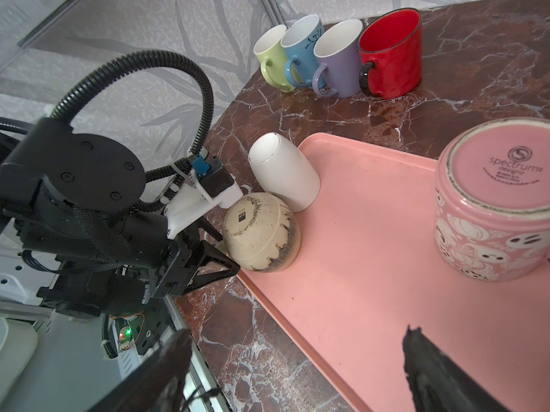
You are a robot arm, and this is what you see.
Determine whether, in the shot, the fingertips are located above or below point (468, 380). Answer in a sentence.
In the shot, the fingertips are above point (468, 380).
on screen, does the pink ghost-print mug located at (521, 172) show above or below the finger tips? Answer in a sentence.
The pink ghost-print mug located at (521, 172) appears above the finger tips in the image.
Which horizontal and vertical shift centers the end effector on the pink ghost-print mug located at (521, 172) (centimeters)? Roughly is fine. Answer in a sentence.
To face the pink ghost-print mug located at (521, 172) head-on, the hand should translate 15 cm to the right and 4 cm up.
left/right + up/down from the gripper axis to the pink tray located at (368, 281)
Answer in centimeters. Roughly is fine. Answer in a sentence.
The sideways and vertical offset from the gripper's axis to the pink tray located at (368, 281) is 8 cm to the right and 11 cm down.
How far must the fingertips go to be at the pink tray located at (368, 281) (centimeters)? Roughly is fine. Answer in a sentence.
The pink tray located at (368, 281) is located 20 cm from the end effector's fingertips.
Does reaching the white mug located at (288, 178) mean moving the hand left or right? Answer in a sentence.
The side of the gripper that the white mug located at (288, 178) is on is the left.
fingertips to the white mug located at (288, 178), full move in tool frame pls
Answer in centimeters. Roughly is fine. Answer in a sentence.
In the end effector's own frame, reaching the white mug located at (288, 178) takes a move of 1 cm to the left, 2 cm down and 24 cm forward.
